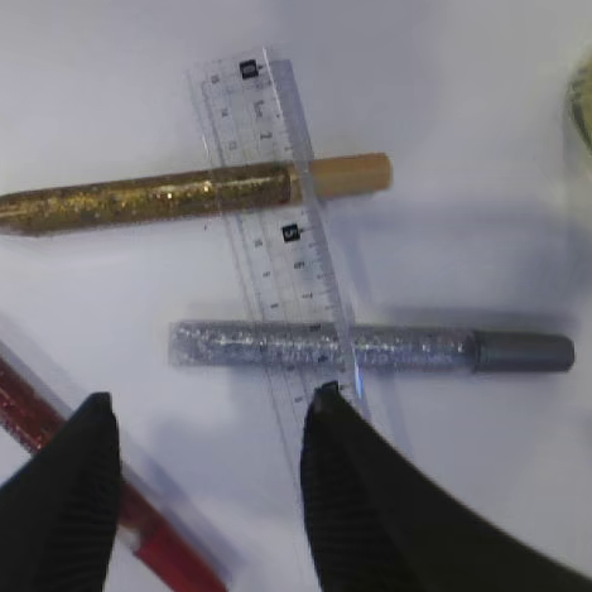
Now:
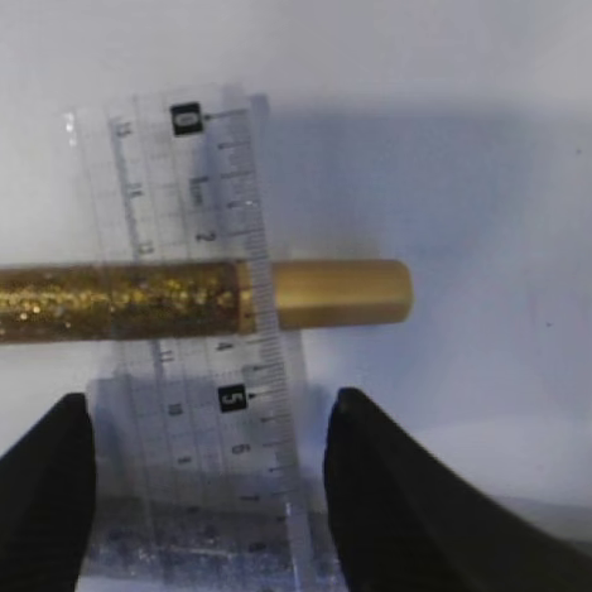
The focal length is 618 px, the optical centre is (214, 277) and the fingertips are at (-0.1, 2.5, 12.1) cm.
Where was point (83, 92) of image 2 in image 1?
[190, 58]
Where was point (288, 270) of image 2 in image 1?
[319, 166]
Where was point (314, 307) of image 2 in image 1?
[337, 187]
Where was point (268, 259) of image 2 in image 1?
[305, 159]
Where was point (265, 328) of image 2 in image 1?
[309, 202]
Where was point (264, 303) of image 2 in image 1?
[306, 187]
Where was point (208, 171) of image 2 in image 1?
[265, 102]
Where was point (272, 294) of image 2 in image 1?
[310, 181]
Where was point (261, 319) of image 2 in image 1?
[306, 197]
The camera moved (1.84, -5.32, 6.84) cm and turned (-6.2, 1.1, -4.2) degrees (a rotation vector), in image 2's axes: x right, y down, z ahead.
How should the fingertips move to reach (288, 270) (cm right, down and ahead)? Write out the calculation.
Match in image 1: (319, 166)
Lens distortion: small
Corrected for the turn = (319, 166) rotated by (6.2, -1.1, 4.2) degrees = (320, 104)
Parallax in y = 104 − 270 = -166 px
Pixels from centre = 104 − 277 = -173 px
Depth = (focal length × move down − pixels from centre × move ahead) ÷ parallax = (618 × (-5.32) − (-173) × 6.84) ÷ (-166) = (-3287.76 − (-1183.32)) ÷ (-166) = -2104.44 ÷ (-166) = 12.7 cm
Right of the camera = (x − centre x) × depth ÷ focal length = (288 − 214) × 12.7 ÷ 618 = 1.5 cm
Down from the camera = (y − centre y) × depth ÷ focal length = (270 − 277) × 12.7 ÷ 618 = -0.1 cm
Offset = (right, down, depth) − fingertips = (1.5, -0.1, 12.7) − (-0.1, 2.5, 12.1) = (1.6, -2.6, 0.6) cm
Between the fingers? no
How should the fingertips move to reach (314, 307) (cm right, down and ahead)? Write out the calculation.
Match in image 1: (337, 187)
Lens distortion: small
Corrected for the turn = (337, 187) rotated by (6.2, -1.1, 4.2) degrees = (336, 127)
Parallax in y = 127 − 307 = -180 px
Pixels from centre = 127 − 277 = -150 px
Depth = (focal length × move down − pixels from centre × move ahead) ÷ parallax = (618 × (-5.32) − (-150) × 6.84) ÷ (-180) = (-3287.76 − (-1026)) ÷ (-180) = -2261.76 ÷ (-180) = 12.6 cm
Right of the camera = (x − centre x) × depth ÷ focal length = (314 − 214) × 12.6 ÷ 618 = 2.0 cm
Down from the camera = (y − centre y) × depth ÷ focal length = (307 − 277) × 12.6 ÷ 618 = 0.6 cm
Offset = (right, down, depth) − fingertips = (2.0, 0.6, 12.6) − (-0.1, 2.5, 12.1) = (2.1, -1.9, 0.5) cm
Between the fingers? maybe
